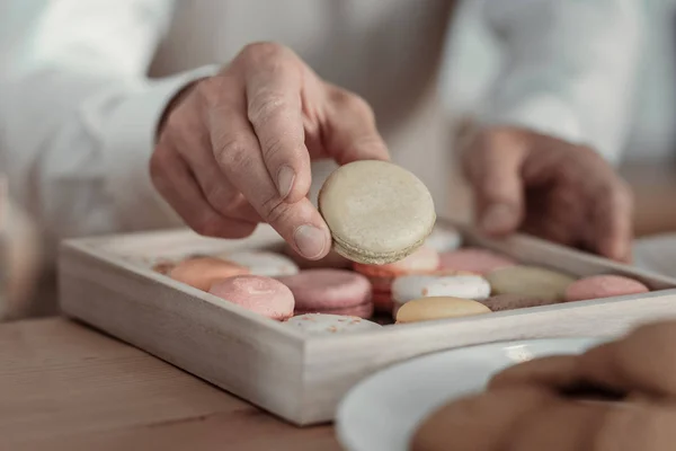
Where along the depth axis is the cream colored macaron located at (376,211), counting from the camera?
[A] 0.328 m
[B] 0.608 m
[B]
Estimate the true distance between the cream colored macaron located at (376,211) and the pink macaron located at (330,292).
[A] 0.043 m
[B] 0.026 m
[A]
What distance separates the pink macaron located at (330,292) from the camera?
[A] 2.768 m
[B] 1.316 m
[C] 0.298 m
[D] 0.626 m
[D]
